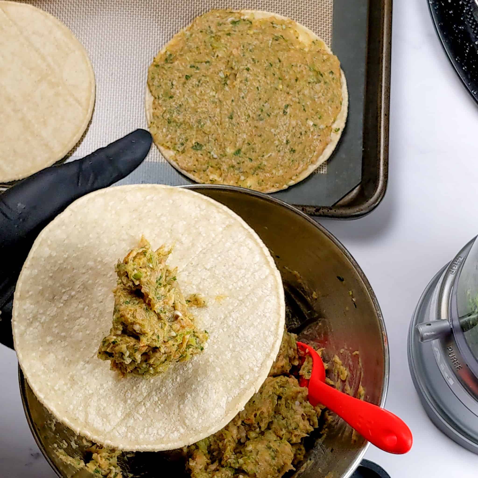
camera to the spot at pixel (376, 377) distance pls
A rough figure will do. approx. 48 cm
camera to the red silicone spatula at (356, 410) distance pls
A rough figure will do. approx. 45 cm
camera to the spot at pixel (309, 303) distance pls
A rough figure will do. approx. 56 cm
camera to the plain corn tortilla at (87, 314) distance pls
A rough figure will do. approx. 42 cm
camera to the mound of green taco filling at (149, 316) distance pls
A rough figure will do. approx. 40 cm
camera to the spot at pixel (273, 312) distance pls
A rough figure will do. approx. 42 cm
